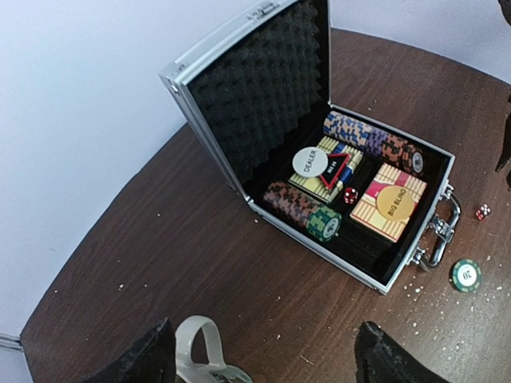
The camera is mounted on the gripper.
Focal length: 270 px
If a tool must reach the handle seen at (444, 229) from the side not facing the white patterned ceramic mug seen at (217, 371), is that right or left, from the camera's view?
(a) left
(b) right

(b)

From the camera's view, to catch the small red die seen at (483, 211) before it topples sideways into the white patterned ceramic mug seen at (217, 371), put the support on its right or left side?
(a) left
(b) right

(a)

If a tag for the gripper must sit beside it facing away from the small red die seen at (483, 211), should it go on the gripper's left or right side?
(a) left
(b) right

(a)

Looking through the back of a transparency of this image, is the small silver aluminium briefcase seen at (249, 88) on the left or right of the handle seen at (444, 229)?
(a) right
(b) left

(a)

